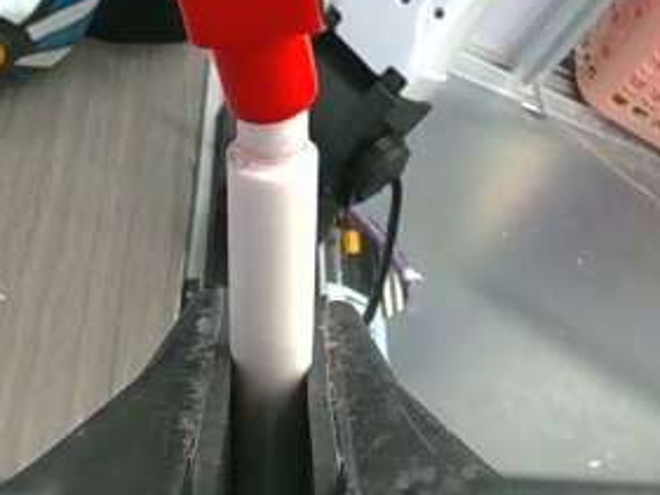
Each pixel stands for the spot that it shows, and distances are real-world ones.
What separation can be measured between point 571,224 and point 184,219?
345 mm

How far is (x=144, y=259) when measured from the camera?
1.842 ft

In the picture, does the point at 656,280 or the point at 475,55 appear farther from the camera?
the point at 475,55

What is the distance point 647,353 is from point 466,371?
0.18 meters

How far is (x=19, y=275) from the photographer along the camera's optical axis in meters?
0.51

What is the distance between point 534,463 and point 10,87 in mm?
383

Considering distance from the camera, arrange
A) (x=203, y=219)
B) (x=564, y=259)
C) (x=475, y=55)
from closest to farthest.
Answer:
(x=203, y=219) → (x=564, y=259) → (x=475, y=55)

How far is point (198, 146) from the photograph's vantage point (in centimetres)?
64.5

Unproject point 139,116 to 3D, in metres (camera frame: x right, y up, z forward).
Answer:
(-0.121, 0.083, 0.635)

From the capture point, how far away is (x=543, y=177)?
829 millimetres

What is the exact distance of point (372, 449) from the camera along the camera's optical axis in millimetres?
89

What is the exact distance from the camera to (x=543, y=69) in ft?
2.99

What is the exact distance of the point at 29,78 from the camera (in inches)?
23.88

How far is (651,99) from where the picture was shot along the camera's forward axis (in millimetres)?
907

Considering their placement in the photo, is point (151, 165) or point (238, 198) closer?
point (238, 198)

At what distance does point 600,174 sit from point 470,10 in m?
0.42

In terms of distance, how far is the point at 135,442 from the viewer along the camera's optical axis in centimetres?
8.9

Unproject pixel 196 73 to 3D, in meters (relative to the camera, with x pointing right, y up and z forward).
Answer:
(-0.093, 0.120, 0.690)

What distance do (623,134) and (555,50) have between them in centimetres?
11.0

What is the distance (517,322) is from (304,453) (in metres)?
0.59

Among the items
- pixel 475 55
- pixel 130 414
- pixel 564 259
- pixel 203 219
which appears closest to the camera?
pixel 130 414

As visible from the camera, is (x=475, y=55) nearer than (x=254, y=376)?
No

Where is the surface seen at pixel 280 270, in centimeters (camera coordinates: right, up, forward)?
(-0.5, -0.2, 10.5)
